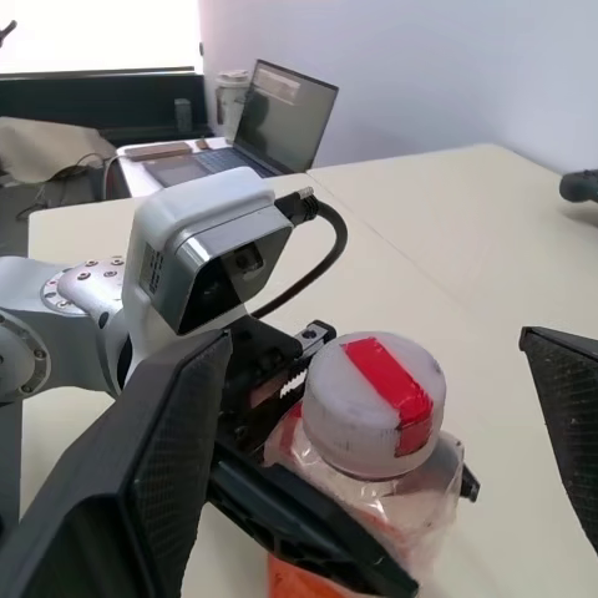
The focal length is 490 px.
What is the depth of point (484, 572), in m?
0.267
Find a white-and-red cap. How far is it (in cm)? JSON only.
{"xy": [376, 389], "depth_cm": 12.2}
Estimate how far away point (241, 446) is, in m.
0.171
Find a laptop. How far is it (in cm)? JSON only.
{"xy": [288, 106], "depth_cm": 109.0}
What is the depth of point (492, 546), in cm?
28.0
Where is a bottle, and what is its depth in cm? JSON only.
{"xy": [363, 439], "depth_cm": 11.8}
